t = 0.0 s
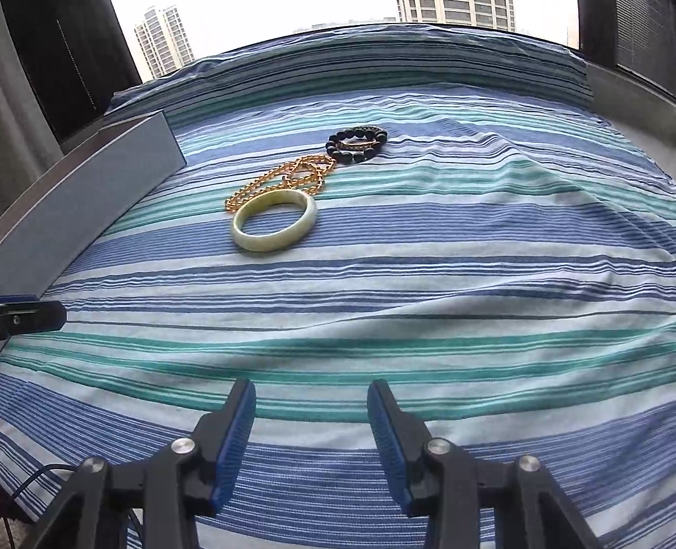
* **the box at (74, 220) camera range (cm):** 29.7
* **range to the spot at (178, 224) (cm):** 30.6
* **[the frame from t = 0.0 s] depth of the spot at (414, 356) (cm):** 16.9
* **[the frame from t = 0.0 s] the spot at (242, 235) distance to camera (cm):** 25.0
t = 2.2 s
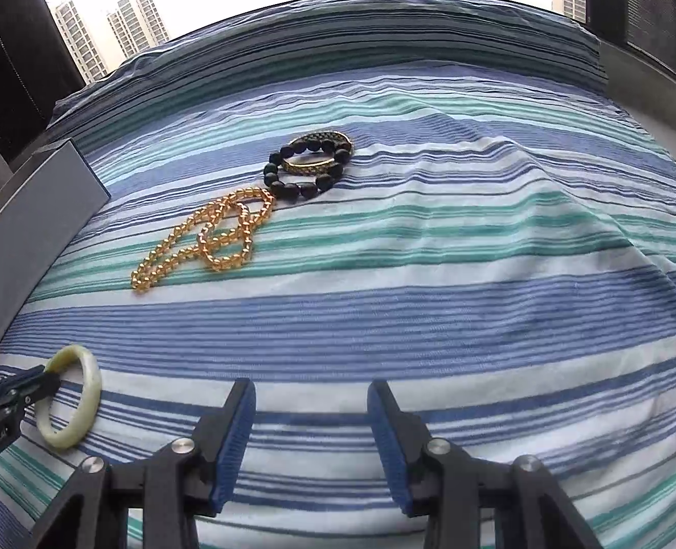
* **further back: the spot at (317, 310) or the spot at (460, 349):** spot at (317, 310)
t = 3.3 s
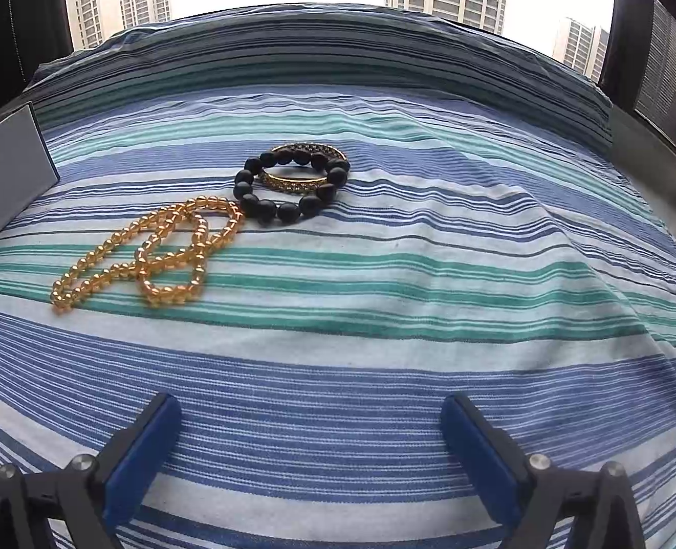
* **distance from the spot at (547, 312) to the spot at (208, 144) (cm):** 28.6
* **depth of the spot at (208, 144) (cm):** 24.8
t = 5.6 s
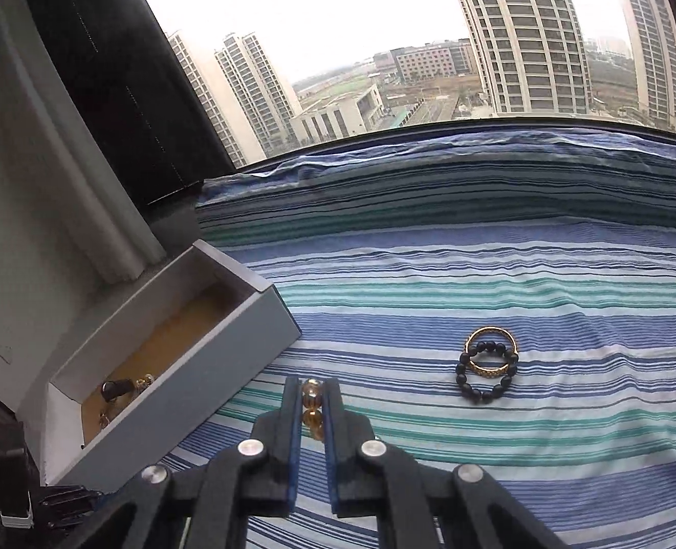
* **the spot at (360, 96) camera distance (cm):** 63.8
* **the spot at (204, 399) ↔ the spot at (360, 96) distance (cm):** 67.5
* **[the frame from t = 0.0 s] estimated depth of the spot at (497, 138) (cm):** 32.9
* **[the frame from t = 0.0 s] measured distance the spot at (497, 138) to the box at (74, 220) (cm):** 54.3
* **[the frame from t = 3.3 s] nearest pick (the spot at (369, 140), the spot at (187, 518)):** spot at (187, 518)
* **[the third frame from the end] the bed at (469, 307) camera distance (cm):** 15.6
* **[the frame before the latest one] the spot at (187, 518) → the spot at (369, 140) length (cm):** 28.5
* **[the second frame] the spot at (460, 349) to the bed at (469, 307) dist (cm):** 2.5
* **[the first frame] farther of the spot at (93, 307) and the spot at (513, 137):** spot at (513, 137)
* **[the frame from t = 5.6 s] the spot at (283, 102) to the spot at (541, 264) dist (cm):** 65.9
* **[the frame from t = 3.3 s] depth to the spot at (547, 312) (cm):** 14.2
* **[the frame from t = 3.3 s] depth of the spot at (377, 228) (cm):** 17.7
